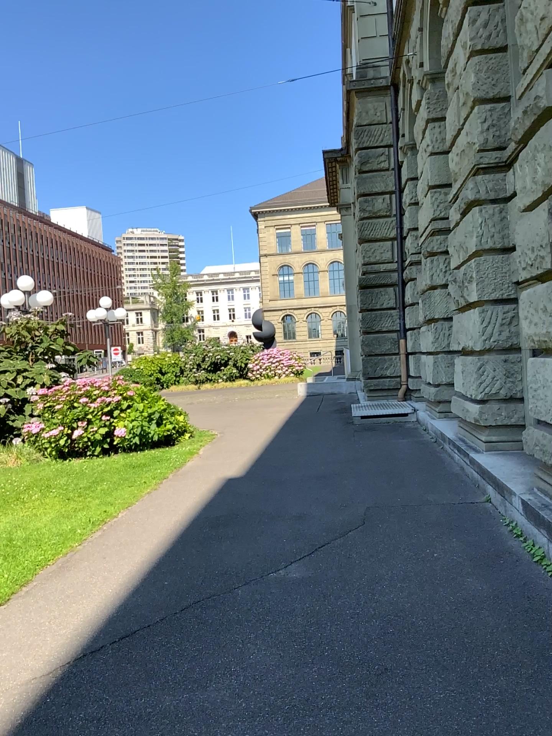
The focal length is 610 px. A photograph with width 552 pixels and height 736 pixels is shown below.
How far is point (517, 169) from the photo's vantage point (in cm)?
452

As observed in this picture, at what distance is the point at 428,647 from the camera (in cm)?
296

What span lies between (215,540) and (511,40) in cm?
451

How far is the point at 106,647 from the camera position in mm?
3197

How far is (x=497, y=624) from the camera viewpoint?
10.3 ft

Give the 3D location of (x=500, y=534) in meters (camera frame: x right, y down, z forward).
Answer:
(1.64, 1.27, 4.46)

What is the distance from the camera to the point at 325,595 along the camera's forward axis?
3.66m

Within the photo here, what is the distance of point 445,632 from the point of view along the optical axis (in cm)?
309

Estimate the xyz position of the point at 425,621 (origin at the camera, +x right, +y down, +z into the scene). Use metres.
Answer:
(0.79, 1.37, 3.23)

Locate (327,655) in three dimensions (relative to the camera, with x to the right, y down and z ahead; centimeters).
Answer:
(25, 142, 295)

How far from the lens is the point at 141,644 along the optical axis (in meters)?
3.20

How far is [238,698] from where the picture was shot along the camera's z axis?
264 cm

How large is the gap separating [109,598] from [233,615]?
89 cm

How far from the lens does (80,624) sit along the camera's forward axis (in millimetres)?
3498
